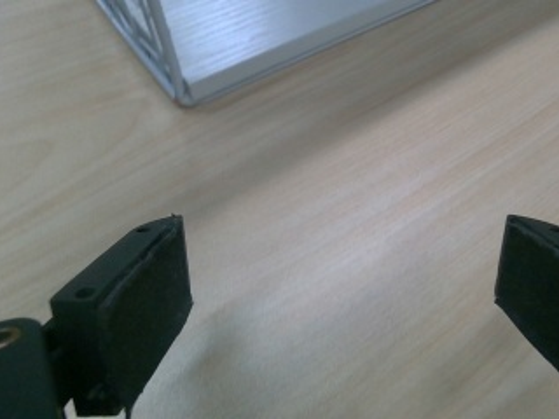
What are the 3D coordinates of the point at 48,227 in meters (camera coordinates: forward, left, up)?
(0.138, 0.082, -0.006)

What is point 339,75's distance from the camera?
0.592 feet

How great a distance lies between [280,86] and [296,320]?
0.108 meters

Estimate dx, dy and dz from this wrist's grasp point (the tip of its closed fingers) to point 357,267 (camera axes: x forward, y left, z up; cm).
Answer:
(1.8, -0.9, -1.4)

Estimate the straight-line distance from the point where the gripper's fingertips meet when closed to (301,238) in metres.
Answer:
0.026

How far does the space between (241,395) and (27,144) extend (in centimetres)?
13.1

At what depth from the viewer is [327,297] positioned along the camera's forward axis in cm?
12.4

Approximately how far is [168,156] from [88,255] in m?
0.048

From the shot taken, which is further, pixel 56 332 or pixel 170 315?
pixel 170 315

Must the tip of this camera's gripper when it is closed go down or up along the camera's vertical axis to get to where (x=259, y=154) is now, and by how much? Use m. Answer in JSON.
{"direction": "up", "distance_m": 0.029}

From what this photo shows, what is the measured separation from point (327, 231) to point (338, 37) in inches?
4.27

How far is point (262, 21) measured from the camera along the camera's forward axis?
0.597 ft

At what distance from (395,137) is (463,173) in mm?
32

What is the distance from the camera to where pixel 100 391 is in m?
0.066

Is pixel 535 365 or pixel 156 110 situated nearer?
pixel 535 365

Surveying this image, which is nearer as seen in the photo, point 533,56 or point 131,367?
point 131,367

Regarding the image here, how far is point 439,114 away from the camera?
16.8 cm

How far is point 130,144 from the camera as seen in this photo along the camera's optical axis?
158 millimetres

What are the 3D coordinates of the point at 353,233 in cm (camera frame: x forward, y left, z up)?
(13.6, -2.7, -0.9)

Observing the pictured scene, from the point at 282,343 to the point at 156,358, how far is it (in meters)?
0.047

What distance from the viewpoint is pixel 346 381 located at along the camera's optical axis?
4.38 inches

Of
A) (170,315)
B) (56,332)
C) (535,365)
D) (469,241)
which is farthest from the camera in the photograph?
(469,241)

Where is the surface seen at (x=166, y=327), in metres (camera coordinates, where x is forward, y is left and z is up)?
(0.084, 0.024, -0.026)

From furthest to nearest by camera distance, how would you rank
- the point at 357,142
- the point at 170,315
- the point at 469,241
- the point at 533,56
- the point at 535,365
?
the point at 533,56 → the point at 357,142 → the point at 469,241 → the point at 535,365 → the point at 170,315

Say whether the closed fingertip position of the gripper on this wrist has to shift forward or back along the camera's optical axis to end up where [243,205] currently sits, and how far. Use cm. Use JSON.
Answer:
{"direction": "forward", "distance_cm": 3.1}

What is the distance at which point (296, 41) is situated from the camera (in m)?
0.174

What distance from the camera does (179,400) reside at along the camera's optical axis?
110 millimetres
